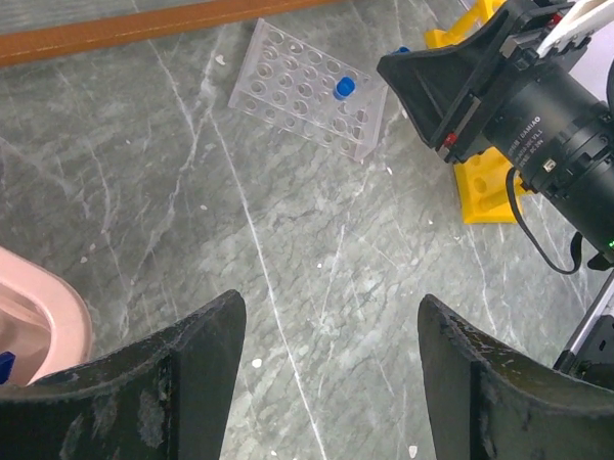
Question: After the wrist spins the camera 180 degrees about its viewing axis, where does the yellow holed rack at (x=481, y=174) appear, left or right?
Answer: left

Question: Is a small rightward camera yaw a good way to centre the yellow holed rack at (x=481, y=174)?
Answer: yes

